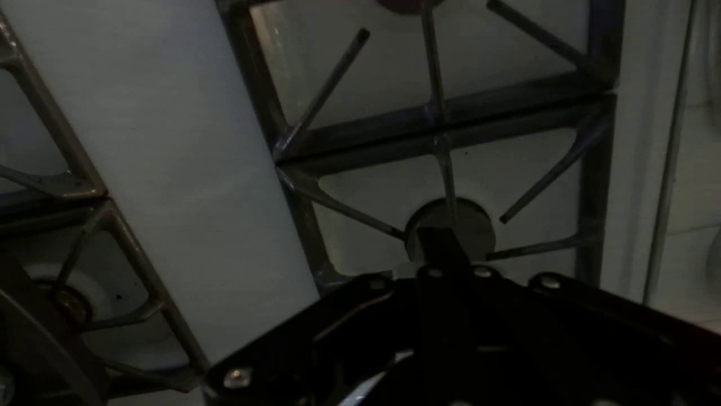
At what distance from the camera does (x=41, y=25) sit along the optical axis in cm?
28.3

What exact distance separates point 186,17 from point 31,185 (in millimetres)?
185

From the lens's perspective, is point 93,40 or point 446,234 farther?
point 93,40

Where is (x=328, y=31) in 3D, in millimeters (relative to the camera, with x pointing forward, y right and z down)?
(289, -24, -121)

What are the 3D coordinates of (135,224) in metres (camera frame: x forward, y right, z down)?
(0.361, -0.199, 0.017)

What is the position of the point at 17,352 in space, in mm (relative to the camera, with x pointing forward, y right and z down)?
(393, -328, 140)

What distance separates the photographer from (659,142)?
324 millimetres

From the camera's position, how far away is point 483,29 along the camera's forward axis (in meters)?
0.29

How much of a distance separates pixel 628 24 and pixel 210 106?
11.85 inches

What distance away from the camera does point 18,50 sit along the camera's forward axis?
0.944ft

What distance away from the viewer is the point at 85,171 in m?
0.33

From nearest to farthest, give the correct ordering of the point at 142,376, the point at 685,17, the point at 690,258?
the point at 685,17 → the point at 690,258 → the point at 142,376

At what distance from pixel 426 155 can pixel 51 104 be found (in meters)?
0.29

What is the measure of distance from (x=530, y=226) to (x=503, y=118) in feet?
0.36

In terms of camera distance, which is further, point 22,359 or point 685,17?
point 22,359

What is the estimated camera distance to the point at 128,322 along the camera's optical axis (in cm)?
37.5

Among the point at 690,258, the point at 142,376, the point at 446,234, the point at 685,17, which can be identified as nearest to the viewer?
the point at 446,234

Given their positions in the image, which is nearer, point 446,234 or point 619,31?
point 446,234

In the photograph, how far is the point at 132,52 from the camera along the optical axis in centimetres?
29.1

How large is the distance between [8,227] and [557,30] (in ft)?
1.52

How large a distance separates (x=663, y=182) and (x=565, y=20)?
0.16 meters

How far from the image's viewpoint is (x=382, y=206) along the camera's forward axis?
0.36 metres

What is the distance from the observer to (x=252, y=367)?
3.47 inches
